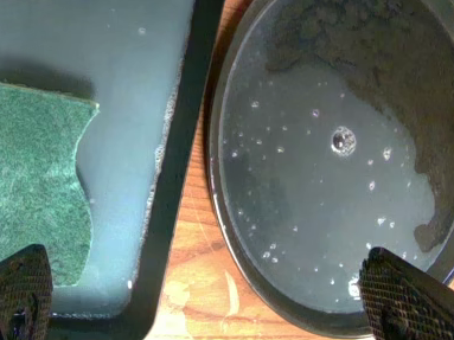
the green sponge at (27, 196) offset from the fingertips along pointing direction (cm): 11.2
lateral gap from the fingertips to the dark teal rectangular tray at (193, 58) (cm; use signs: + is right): -1.0
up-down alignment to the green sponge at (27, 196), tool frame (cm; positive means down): 5.9
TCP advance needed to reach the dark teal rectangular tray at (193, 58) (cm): 20.4
